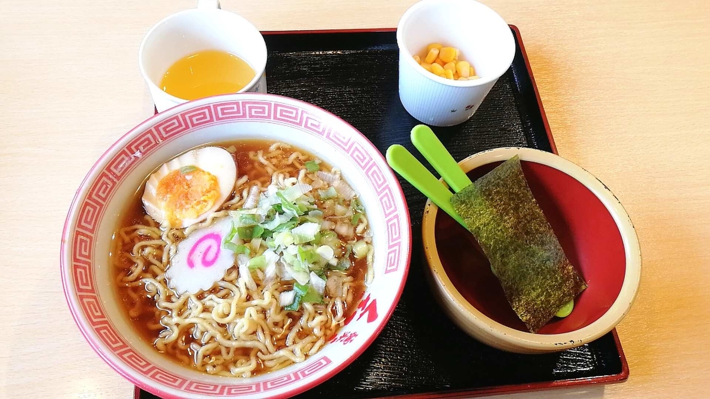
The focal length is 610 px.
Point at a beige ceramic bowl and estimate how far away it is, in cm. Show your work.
Pixel: (578, 237)
Opposite edges: (431, 282), (635, 235)
Apparent size = √((635 − 431)² + (282 − 235)²) = 209 px
Actual size ≈ 11.7 cm
Depth = focal length × actual size / apparent size = 610 × 11.7 / 209 = 34.1 cm
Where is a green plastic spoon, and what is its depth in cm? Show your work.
Pixel: (452, 175)
Opposite edges: (414, 126), (567, 315)
Apparent size = √((567 − 414)² + (315 − 126)²) = 243 px
Actual size ≈ 13.5 cm
Depth = focal length × actual size / apparent size = 610 × 13.5 / 243 = 33.9 cm
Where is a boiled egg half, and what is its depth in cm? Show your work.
Pixel: (190, 187)
Opposite edges: (148, 214), (234, 159)
Apparent size = √((234 − 148)² + (214 − 159)²) = 102 px
Actual size ≈ 6.0 cm
Depth = focal length × actual size / apparent size = 610 × 6.0 / 102 = 35.9 cm
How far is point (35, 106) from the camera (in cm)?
40.5
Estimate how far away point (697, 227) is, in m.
0.39
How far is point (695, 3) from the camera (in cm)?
49.1
